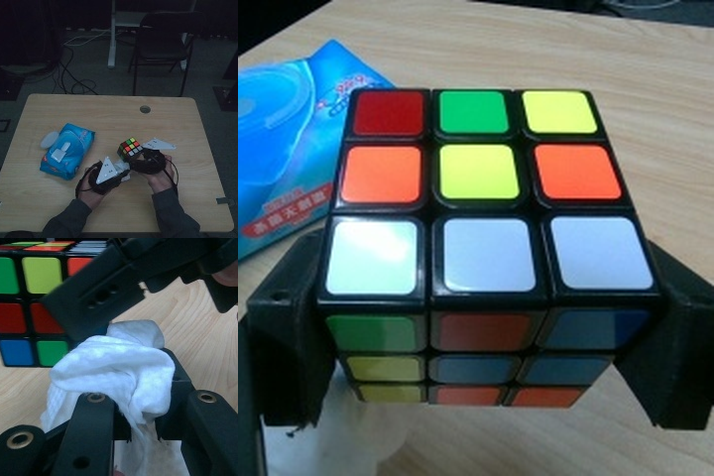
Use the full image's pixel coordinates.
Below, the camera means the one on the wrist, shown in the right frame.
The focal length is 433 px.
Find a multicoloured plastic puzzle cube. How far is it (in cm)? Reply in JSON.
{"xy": [480, 225], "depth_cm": 7.7}
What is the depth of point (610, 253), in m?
0.074
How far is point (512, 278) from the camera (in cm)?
7.1
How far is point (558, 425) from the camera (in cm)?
18.1
